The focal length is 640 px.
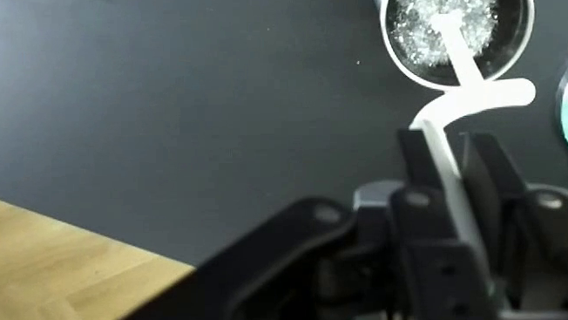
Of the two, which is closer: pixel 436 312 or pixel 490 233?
pixel 436 312

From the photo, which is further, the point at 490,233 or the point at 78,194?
the point at 78,194

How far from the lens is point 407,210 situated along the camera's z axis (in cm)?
12.4

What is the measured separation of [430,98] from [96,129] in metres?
0.338

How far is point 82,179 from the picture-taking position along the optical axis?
0.694m

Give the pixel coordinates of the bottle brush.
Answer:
(465, 99)

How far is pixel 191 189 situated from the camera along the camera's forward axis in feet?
2.244

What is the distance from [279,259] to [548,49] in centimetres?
53.8

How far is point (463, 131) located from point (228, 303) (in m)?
0.552

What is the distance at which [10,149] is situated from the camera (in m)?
0.688

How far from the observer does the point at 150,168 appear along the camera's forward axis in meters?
0.678

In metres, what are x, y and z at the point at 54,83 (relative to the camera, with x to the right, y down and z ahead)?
(-0.226, -0.077, 0.648)

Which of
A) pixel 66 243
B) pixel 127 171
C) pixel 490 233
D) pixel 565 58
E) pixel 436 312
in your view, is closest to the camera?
pixel 436 312

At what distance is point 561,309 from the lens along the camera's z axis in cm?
10.3

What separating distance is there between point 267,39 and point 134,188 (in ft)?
0.720

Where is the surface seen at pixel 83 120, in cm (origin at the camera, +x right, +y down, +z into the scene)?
(-20.2, -4.1, 66.2)

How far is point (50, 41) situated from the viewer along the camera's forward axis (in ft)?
2.063

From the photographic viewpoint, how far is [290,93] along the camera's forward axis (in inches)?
24.50
